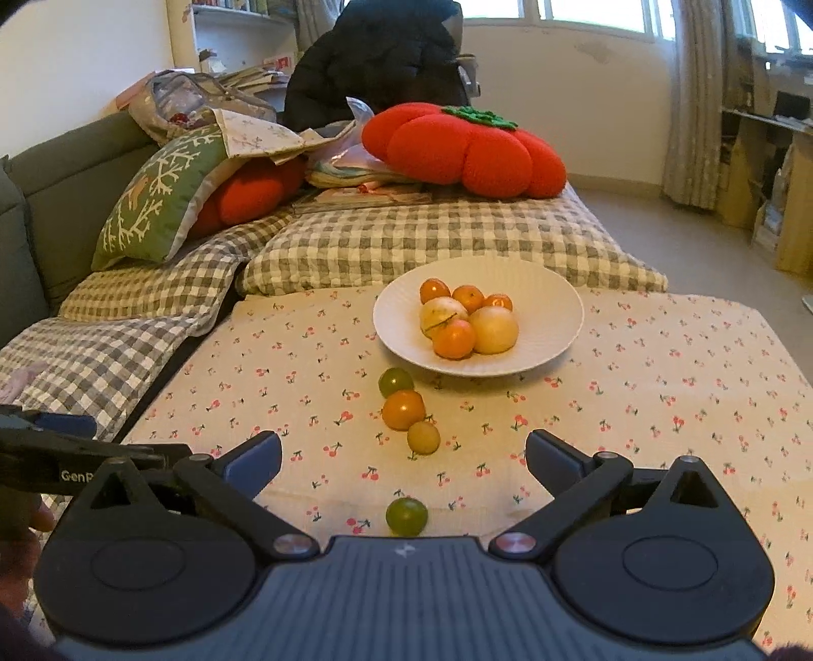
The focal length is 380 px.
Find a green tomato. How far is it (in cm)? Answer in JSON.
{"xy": [396, 380], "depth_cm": 33.3}
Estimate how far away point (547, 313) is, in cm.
36.9
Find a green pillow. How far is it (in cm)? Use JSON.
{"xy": [151, 219], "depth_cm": 49.5}
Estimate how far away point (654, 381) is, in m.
0.313
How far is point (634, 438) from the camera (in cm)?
26.8
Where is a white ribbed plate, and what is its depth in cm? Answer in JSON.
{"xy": [549, 310], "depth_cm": 37.1}
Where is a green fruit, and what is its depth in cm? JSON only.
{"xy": [407, 515], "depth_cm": 22.7}
